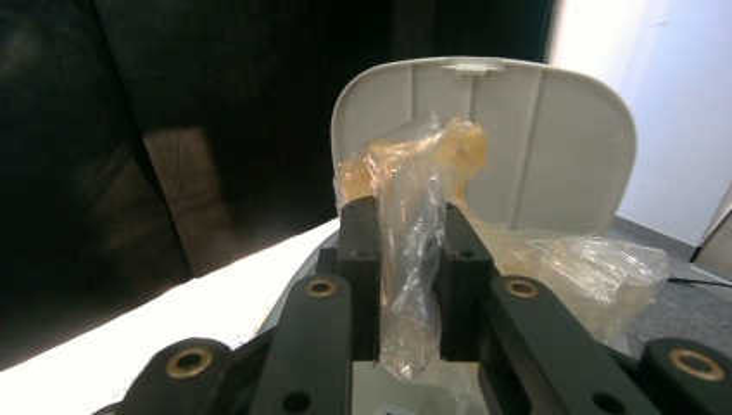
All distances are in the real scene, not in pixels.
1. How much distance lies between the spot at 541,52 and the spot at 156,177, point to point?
Roughly 1.311 m
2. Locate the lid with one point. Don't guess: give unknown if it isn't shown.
537,146
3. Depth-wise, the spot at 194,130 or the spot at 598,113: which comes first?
The spot at 598,113
